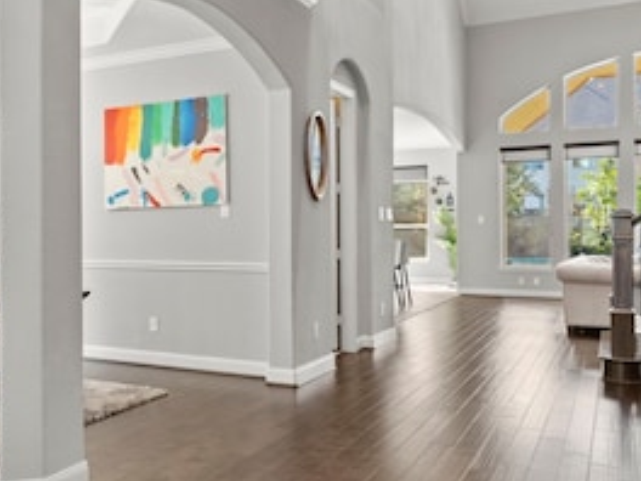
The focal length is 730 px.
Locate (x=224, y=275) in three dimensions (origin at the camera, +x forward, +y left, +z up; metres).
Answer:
(5.64, 0.76, -0.27)

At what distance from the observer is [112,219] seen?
5.94 m

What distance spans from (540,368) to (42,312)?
4556 millimetres

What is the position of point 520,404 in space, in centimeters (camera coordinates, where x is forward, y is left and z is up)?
(503, -118, -102)

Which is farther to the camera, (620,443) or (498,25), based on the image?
(498,25)

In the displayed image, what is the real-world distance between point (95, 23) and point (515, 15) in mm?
8378

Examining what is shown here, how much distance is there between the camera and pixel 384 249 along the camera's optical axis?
7838 millimetres

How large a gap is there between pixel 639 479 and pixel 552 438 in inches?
25.0

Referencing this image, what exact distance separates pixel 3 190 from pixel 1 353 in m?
0.65

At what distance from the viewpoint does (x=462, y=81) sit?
1264 cm

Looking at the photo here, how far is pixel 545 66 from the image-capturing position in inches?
494

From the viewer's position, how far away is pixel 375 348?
7.01 m

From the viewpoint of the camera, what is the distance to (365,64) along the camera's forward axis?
7.05 meters

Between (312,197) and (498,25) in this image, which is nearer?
(312,197)

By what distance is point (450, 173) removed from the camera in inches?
594

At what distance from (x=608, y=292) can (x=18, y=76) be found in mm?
6670

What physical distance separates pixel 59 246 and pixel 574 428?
307 centimetres

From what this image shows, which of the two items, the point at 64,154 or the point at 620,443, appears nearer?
the point at 64,154

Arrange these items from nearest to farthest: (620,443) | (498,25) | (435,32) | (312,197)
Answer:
(620,443) < (312,197) < (435,32) < (498,25)

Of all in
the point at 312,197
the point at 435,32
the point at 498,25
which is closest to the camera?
the point at 312,197

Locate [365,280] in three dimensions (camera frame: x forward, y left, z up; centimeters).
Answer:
(709, -36, -37)

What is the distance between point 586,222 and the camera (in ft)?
40.2

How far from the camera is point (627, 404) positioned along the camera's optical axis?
5175mm
